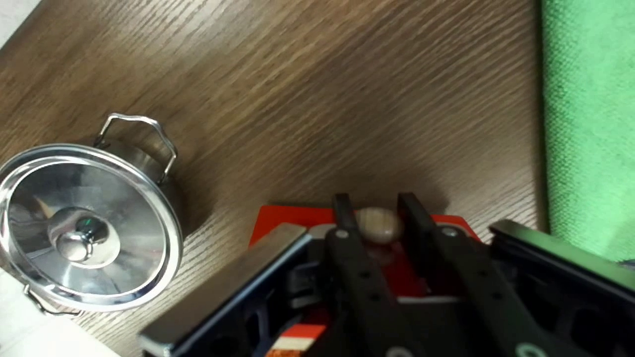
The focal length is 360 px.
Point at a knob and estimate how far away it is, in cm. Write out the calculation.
Position in the image: (381, 227)
Edge pixels: (378, 207), (378, 244)
Span in the image = 244 - 207 = 37 px
True span ≈ 1.8 cm
Distance from the camera = focal length × true span / span in the image = 360 × 1.8 / 37 = 17.5 cm
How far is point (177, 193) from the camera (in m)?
0.21
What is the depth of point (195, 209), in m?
0.22
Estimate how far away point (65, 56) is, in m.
0.19
